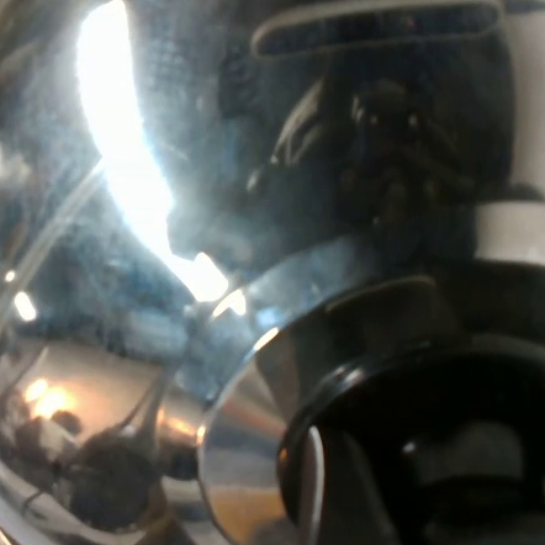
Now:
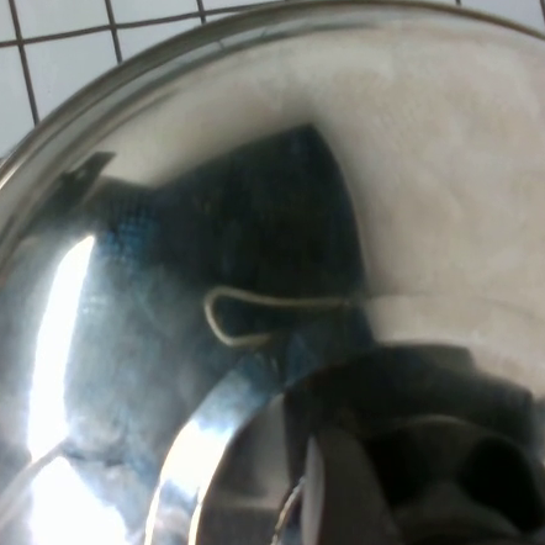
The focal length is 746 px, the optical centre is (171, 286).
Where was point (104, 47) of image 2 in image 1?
out of view
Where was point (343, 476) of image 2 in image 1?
on the gripper
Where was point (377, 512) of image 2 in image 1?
on the gripper
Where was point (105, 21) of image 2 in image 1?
out of view
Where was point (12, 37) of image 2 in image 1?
out of view
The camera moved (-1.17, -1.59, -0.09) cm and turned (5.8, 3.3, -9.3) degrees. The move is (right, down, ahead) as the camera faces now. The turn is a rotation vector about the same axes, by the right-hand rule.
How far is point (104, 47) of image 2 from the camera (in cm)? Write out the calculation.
In image 1: out of view, so can't triangulate
Depth ≈ 34.5 cm
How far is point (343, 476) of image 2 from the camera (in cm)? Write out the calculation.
In image 1: it moves with the camera, so can't triangulate
Depth ≈ 9.8 cm
